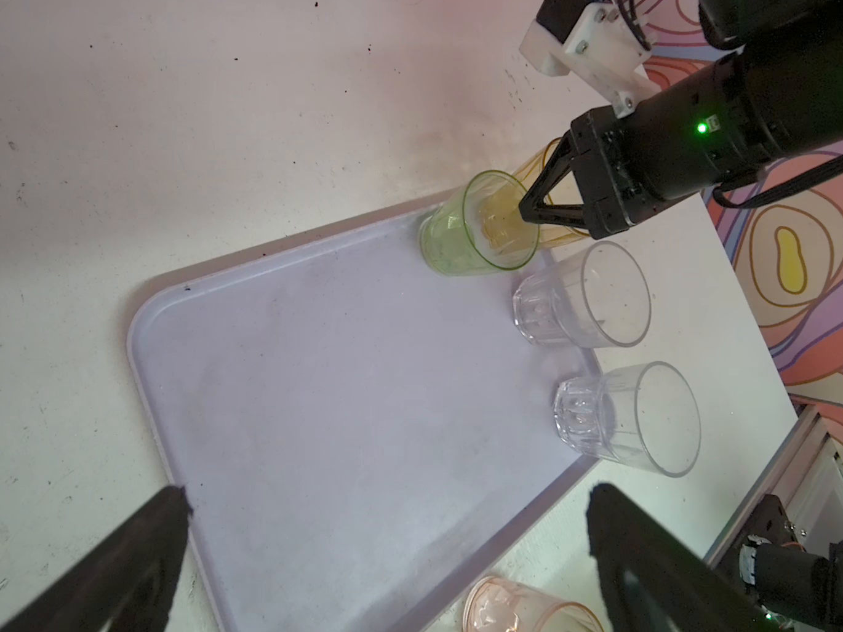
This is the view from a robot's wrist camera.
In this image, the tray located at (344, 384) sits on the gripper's left.
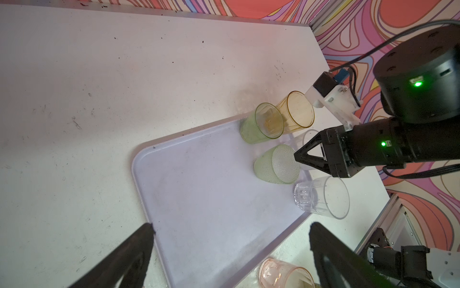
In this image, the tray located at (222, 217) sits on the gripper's left.
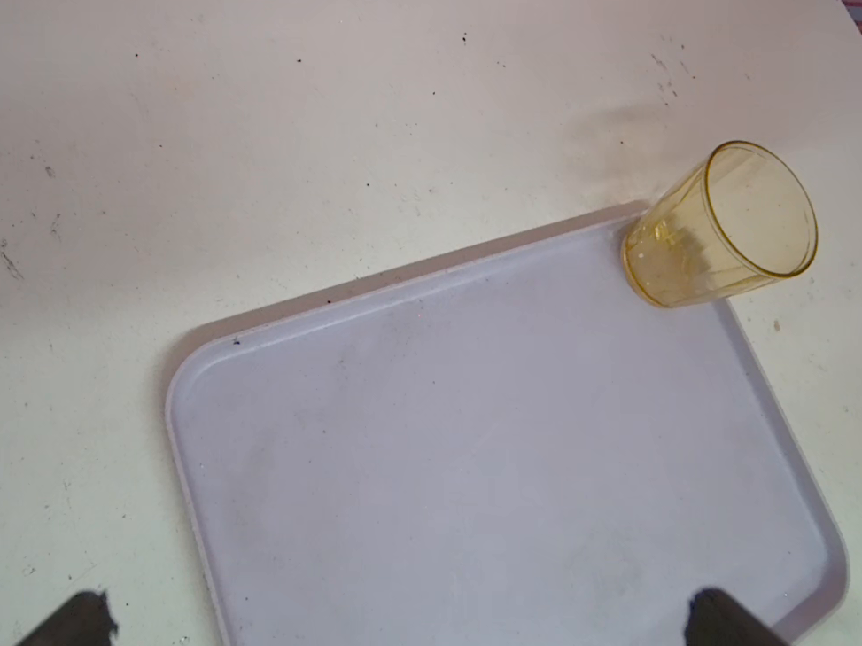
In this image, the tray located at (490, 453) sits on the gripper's right.
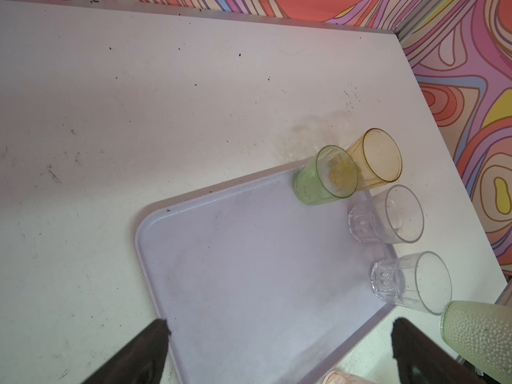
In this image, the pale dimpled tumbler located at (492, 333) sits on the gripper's right.
